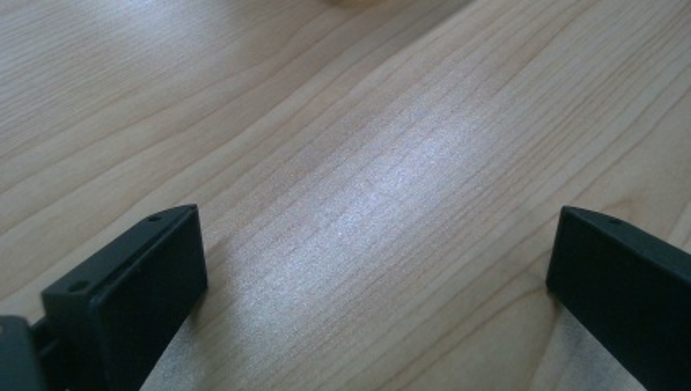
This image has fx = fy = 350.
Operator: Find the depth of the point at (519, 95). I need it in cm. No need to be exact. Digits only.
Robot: 12
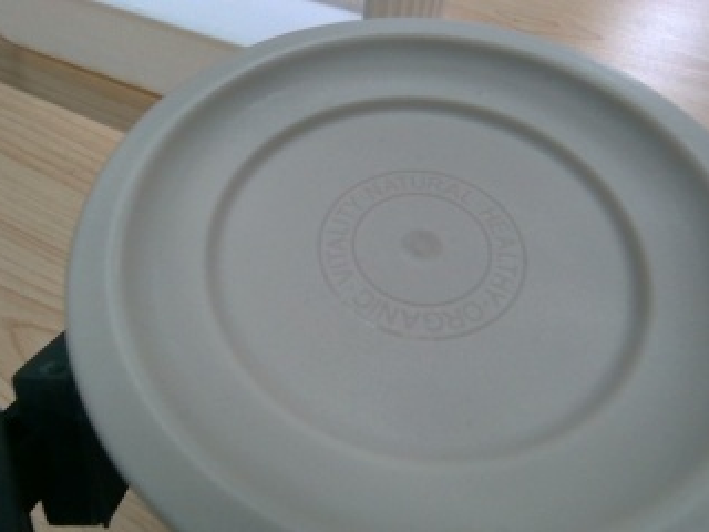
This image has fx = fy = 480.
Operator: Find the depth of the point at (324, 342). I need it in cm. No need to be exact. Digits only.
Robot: 7
